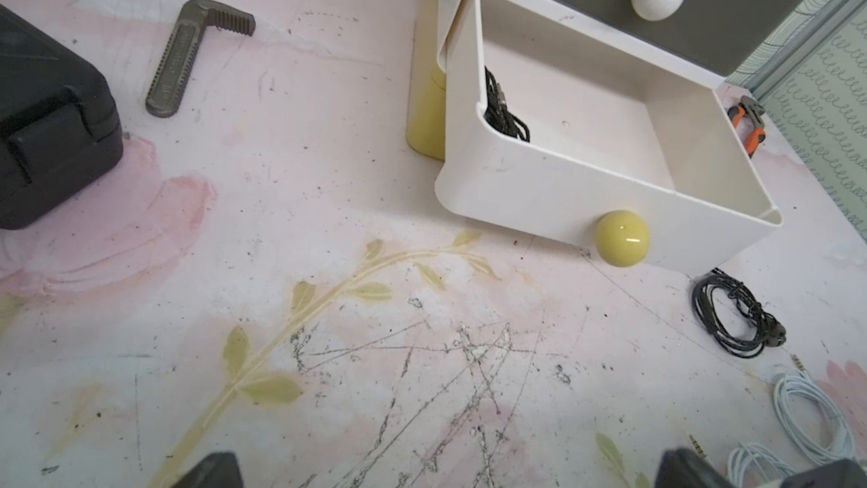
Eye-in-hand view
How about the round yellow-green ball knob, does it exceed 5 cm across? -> no
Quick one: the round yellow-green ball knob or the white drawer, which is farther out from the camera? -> white drawer
